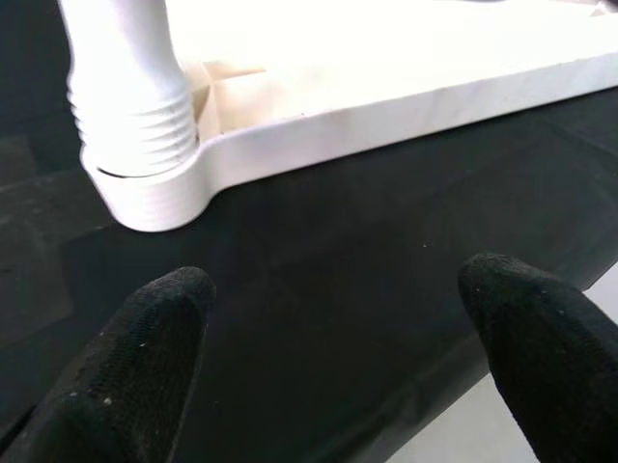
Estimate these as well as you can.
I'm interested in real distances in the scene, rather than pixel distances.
Input: So how far is the spot at <28, 379> from the spot at <272, 216>? No need to be exact. Spell it out.
Output: Thirteen centimetres
Input: Compare the spot at <339, 430> with the spot at <272, 216>: which one is closer to the camera?
Output: The spot at <339, 430>
Input: Let me know whether the spot at <585, 228> is farther from the camera than 31 centimetres.
Output: Nope
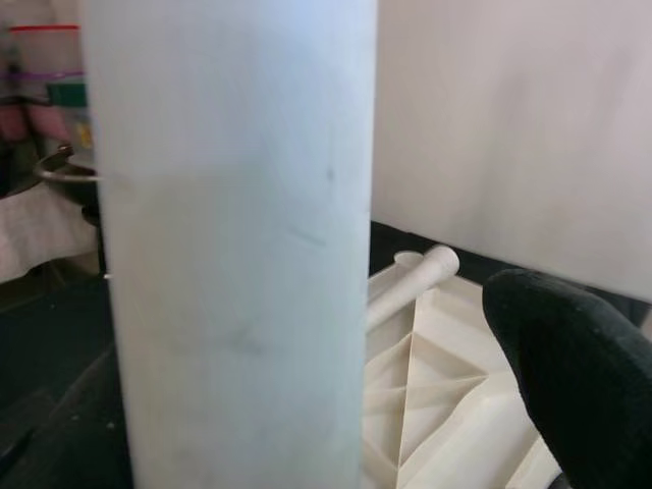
Input: So how far is the spot at <427, 144> from the spot at <615, 314>? No need to be exact. Spell it out.
Output: Seventy-six centimetres
Input: Compare the spot at <480, 196> with the spot at <563, 433>: which one is closer to the camera?
Output: The spot at <563, 433>
Input: Let me know whether the spot at <263, 290> is farther from the camera than 9 centimetres.
Output: Nope
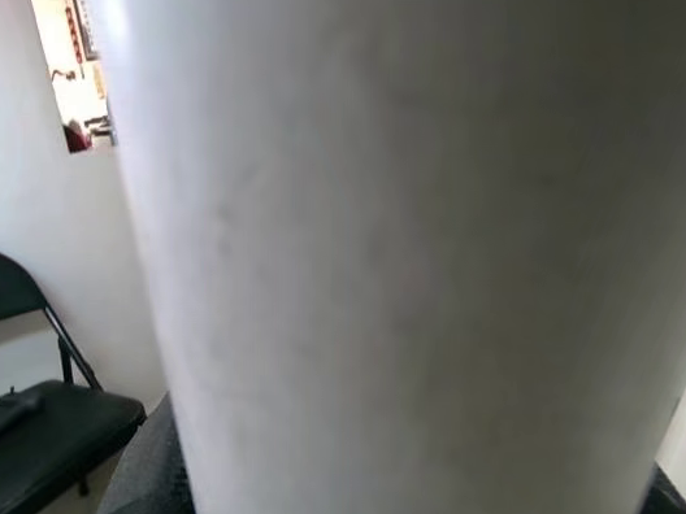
Input: So how far is the spot at <265, 292> from the spot at <144, 431>? No need to be exact. Spell it out.
Output: Four centimetres
Input: Compare the spot at <265, 292> with the spot at <144, 431>: which one is closer to the camera?
Output: The spot at <265, 292>
Input: Let me know whether the spot at <357, 266> is farther from the camera than 10 centimetres.
Output: Nope
